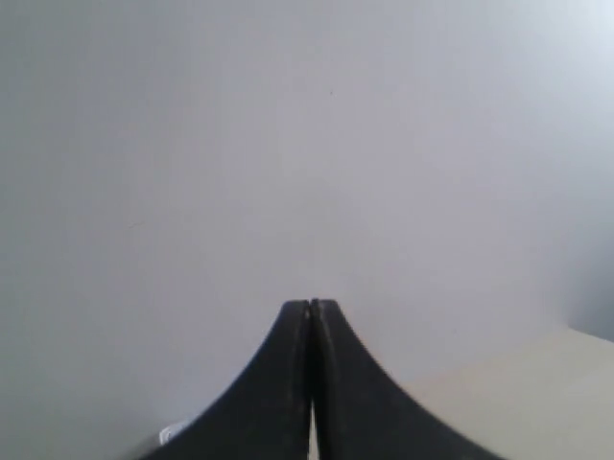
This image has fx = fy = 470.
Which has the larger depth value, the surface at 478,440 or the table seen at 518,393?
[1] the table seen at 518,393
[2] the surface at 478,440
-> 1
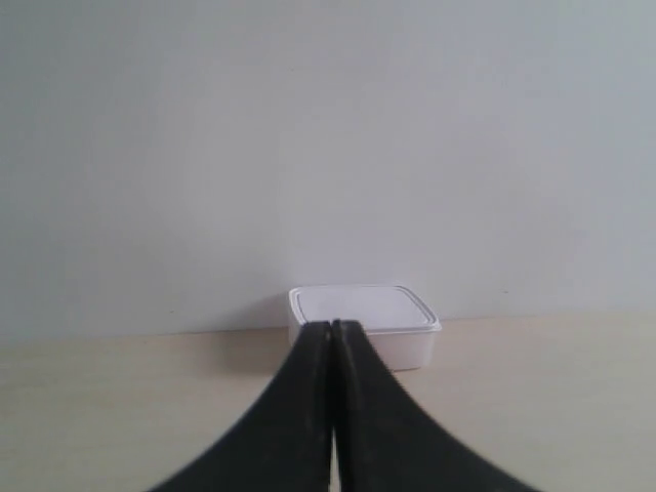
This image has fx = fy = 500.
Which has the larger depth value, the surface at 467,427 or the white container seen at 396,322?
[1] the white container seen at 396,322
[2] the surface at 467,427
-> 1
